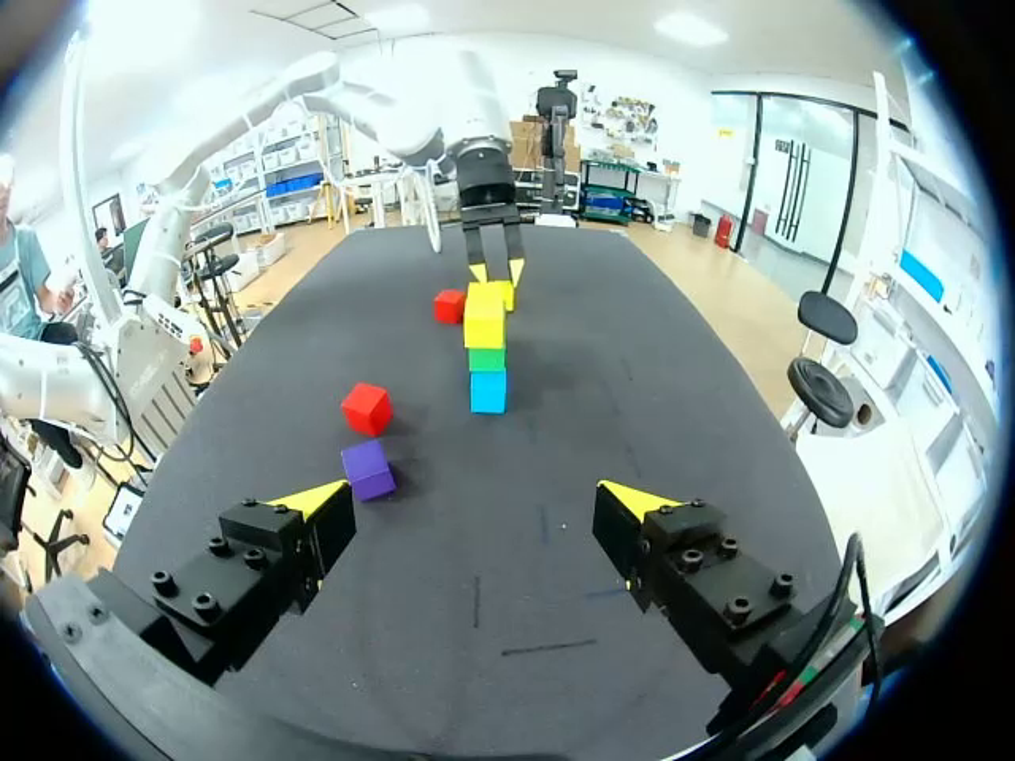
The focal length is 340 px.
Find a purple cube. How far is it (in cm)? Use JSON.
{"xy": [365, 460], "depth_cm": 21.7}
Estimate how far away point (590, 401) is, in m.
0.305
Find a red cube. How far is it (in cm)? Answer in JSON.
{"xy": [368, 405], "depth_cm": 26.0}
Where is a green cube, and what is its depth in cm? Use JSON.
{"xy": [484, 360], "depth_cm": 27.9}
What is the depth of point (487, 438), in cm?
27.4
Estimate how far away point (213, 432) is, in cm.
26.1
